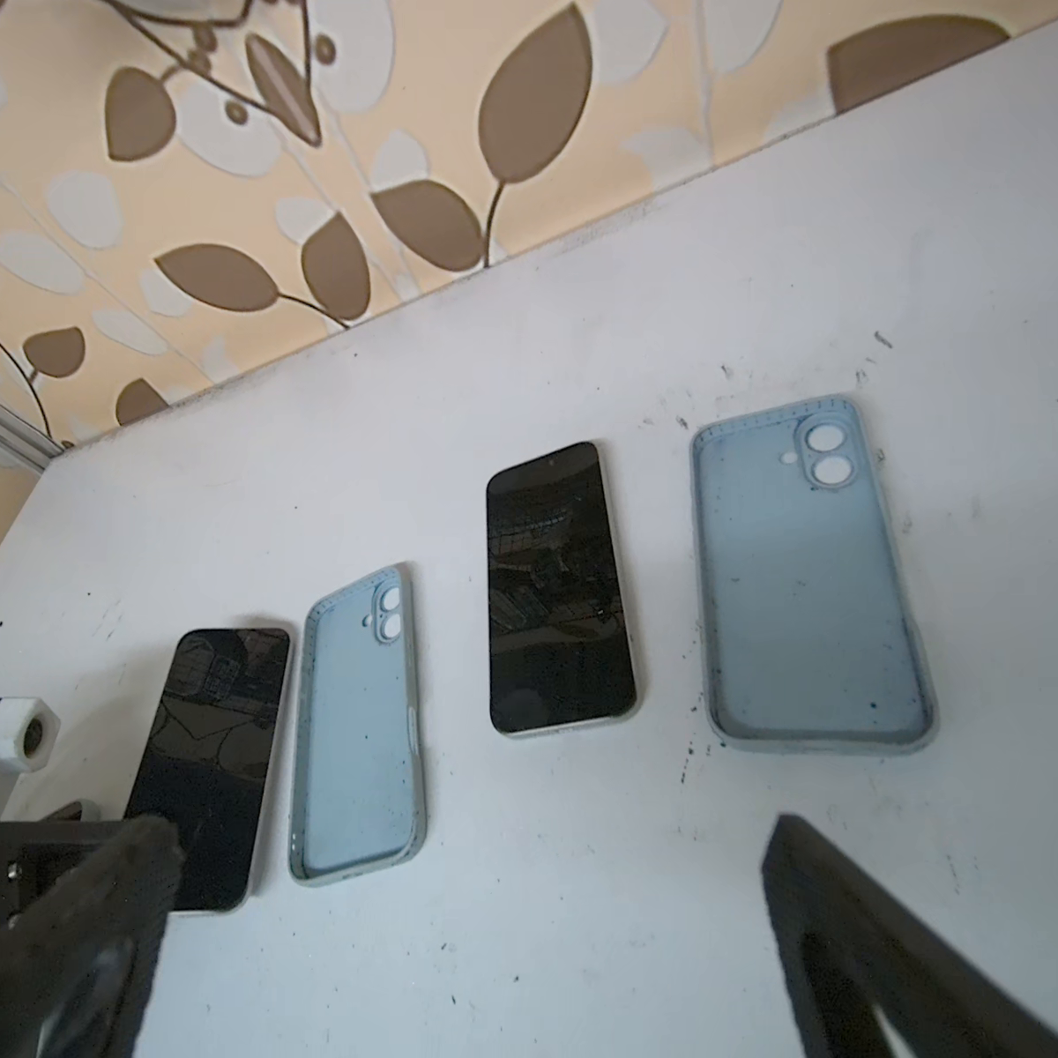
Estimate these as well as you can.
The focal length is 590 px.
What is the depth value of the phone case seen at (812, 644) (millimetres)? Roughly 232 millimetres.
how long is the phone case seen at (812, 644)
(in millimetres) close to 150 millimetres
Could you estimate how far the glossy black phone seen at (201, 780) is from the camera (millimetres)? About 337 millimetres from the camera.
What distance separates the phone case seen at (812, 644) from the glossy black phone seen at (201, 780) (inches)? approx 12.6 inches
